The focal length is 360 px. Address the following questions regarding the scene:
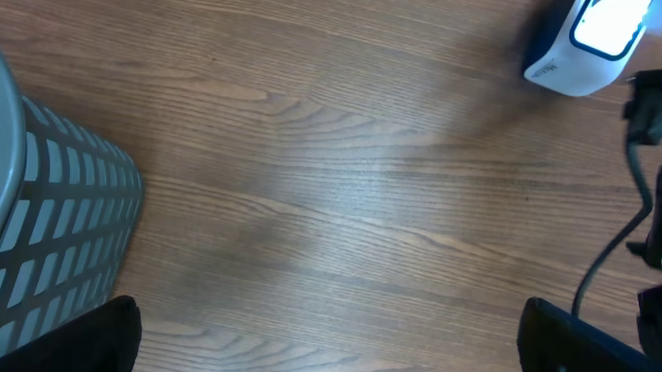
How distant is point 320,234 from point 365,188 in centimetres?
7.7

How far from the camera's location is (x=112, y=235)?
32.9cm

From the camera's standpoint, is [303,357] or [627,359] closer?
[627,359]

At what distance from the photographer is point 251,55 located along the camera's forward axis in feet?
1.40

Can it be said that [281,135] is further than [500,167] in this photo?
No

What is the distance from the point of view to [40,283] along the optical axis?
0.22 metres

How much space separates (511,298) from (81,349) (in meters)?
0.49

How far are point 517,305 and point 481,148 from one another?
20.3 cm

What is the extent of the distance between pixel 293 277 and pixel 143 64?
302 mm

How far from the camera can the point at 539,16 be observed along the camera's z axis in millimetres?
469

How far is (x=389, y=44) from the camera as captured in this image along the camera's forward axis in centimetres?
44.5

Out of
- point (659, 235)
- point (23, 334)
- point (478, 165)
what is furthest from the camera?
point (478, 165)

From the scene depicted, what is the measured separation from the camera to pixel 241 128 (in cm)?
42.1

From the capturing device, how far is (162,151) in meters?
0.41

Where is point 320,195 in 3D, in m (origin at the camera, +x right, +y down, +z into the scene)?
(-0.013, 0.011, 0.429)

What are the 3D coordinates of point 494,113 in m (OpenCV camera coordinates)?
(0.207, -0.092, 0.458)

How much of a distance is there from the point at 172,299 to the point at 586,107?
0.57 meters

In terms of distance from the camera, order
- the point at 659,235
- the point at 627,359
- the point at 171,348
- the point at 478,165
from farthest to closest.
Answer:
1. the point at 478,165
2. the point at 171,348
3. the point at 659,235
4. the point at 627,359

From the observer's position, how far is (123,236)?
14.37 inches

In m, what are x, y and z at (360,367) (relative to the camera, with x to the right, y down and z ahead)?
(0.035, 0.218, 0.429)

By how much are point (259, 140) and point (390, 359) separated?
0.31 metres

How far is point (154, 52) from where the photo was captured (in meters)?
0.41
